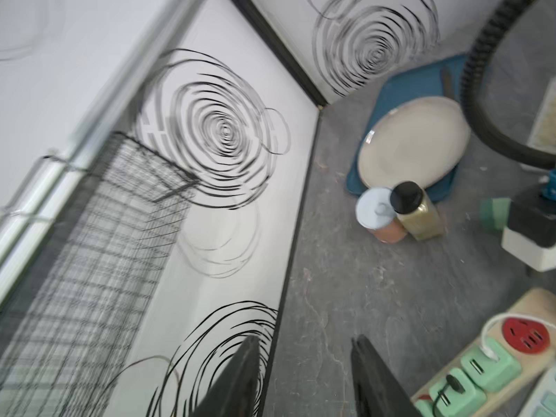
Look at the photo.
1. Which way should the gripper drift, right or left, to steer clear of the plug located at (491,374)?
left
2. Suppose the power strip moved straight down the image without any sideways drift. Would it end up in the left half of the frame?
no
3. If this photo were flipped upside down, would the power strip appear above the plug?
no
